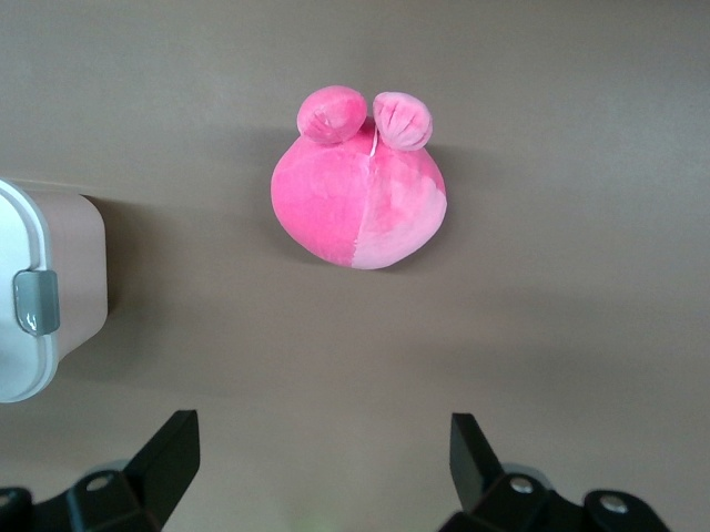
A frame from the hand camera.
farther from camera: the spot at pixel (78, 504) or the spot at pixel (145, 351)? Looks like the spot at pixel (145, 351).
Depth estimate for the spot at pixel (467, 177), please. I'd estimate 52.2 cm.
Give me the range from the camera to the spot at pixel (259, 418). About 60.4 cm.
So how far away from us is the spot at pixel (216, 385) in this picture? I'd say 59.7 cm.
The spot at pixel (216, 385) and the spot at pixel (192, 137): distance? About 33.2 cm, straight-line.
